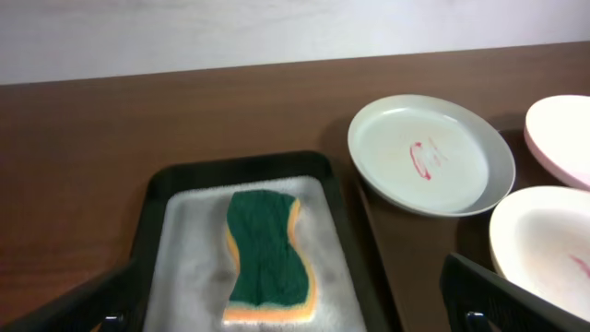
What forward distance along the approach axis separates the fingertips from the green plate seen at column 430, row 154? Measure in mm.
about 268 mm

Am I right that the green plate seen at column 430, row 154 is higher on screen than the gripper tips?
yes

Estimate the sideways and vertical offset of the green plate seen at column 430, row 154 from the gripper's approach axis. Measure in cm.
right 16.6 cm / down 7.6 cm

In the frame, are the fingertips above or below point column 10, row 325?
above

